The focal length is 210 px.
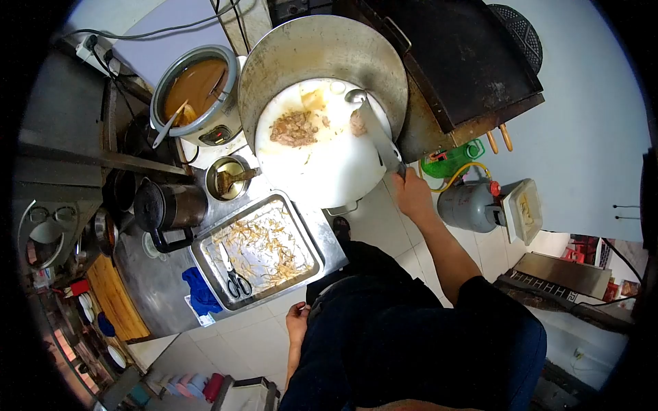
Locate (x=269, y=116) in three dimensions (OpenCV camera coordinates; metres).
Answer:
(-0.207, -0.264, 0.597)

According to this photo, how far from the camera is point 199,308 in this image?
1.936 ft

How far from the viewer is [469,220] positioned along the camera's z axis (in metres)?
1.137

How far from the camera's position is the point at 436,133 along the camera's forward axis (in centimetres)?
44.3

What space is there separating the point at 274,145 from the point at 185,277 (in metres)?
0.570

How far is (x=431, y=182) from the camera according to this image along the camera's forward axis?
5.092 ft

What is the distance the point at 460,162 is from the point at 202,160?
4.516 feet

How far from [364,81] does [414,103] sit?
0.212m

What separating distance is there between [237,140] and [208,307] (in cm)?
61.0

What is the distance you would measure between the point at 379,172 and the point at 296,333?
52.9 cm

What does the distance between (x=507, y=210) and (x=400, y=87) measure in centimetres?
92.0

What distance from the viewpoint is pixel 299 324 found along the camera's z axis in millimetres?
507

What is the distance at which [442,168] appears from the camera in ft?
4.376

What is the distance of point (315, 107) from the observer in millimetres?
611

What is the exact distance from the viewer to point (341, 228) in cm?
147.8

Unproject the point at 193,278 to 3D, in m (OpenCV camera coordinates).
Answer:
(-0.495, 0.271, 0.575)

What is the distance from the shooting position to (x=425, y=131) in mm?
482

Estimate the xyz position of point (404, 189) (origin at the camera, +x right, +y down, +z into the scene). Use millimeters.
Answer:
(153, -26, 451)
